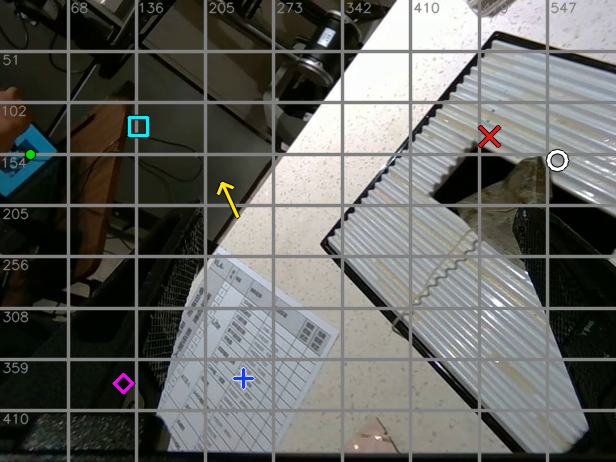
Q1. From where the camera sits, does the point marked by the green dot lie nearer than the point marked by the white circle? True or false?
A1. False

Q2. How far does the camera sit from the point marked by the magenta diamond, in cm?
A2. 7.5 cm

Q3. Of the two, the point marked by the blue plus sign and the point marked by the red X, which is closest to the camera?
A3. The point marked by the red X

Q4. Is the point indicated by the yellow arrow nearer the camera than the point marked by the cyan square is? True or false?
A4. False

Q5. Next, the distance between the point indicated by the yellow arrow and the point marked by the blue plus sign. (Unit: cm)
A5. 150.0 cm

